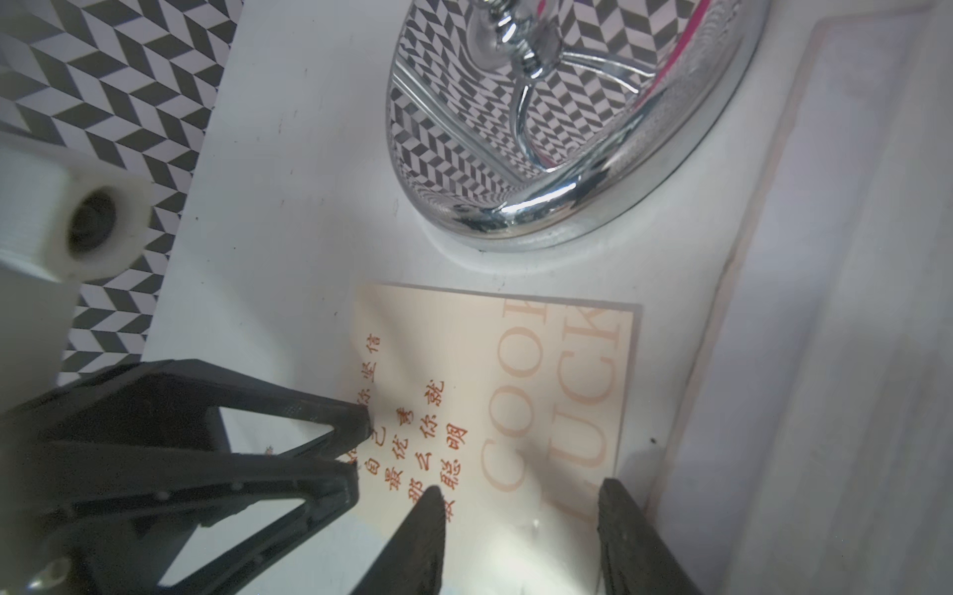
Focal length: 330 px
(1) pointing line of jaws within 0.02 m of the partly inserted peach card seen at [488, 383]
a. Yes
b. No
Solution: a
(2) depth of the partly inserted peach card
a. 0.228 m
b. 0.043 m
c. 0.075 m
d. 0.131 m
Solution: d
